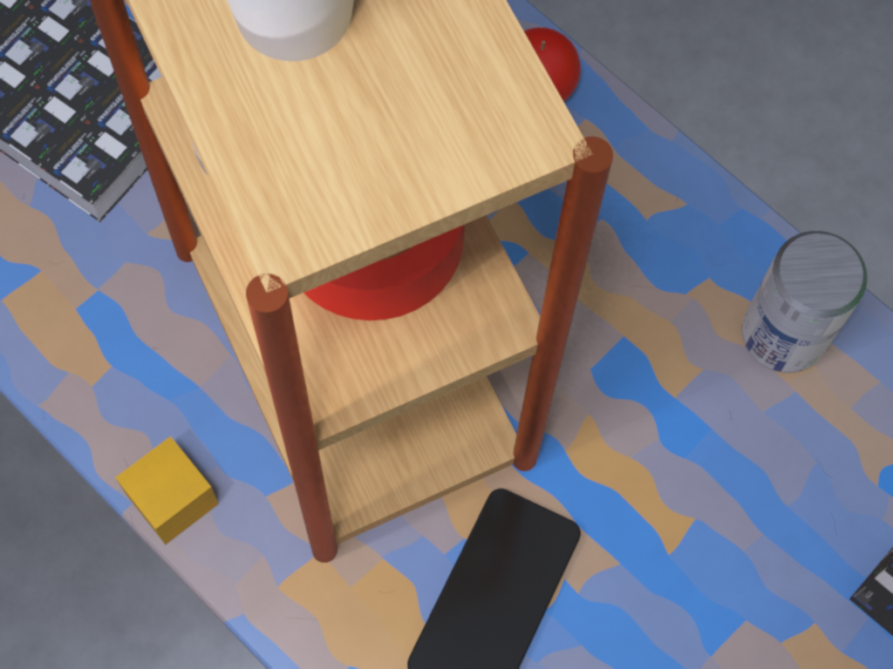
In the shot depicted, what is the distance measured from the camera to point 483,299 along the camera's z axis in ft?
3.180

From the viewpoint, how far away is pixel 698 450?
47.42 inches

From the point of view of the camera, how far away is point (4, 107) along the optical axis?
1.258 metres

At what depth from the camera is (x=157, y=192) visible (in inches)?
44.91

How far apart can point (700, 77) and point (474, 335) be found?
1.484 meters

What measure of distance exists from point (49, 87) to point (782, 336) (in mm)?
593

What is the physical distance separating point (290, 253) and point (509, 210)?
1.867 feet

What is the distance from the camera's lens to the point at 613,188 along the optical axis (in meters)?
1.280

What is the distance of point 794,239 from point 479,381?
25.2cm

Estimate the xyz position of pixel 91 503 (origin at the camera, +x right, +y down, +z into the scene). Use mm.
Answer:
(-463, 221, 2112)

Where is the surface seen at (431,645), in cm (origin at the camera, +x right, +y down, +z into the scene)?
(-1.1, 21.9, 114.2)

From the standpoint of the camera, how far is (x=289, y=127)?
2.430 ft

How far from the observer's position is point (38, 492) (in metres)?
2.116

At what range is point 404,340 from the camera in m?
0.959

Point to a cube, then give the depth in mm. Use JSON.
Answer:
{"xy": [167, 490], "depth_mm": 1137}

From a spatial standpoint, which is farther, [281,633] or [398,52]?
[281,633]

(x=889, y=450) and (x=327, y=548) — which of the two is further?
(x=889, y=450)

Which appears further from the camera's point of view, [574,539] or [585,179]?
[574,539]
